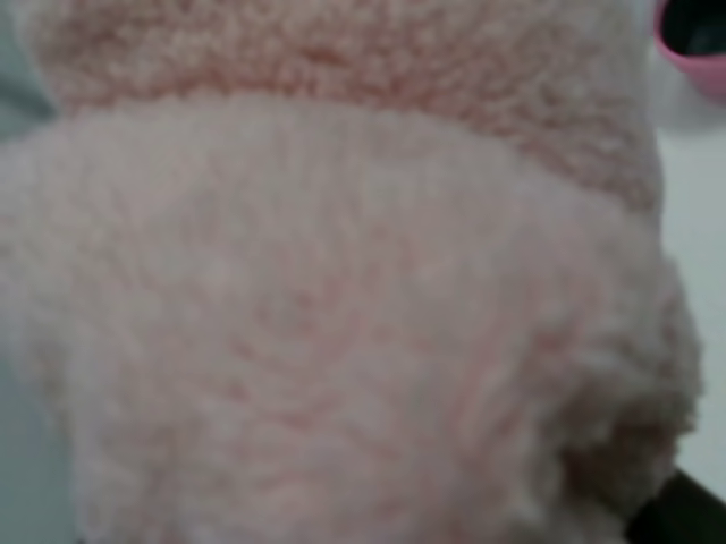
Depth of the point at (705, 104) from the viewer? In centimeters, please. About 44.6 cm
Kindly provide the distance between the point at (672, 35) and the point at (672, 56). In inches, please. About 0.8 in
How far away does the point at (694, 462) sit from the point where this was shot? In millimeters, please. About 383 mm
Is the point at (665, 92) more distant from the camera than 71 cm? No
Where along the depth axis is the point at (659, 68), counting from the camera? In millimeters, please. About 475 mm
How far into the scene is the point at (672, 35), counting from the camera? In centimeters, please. About 47.1 cm
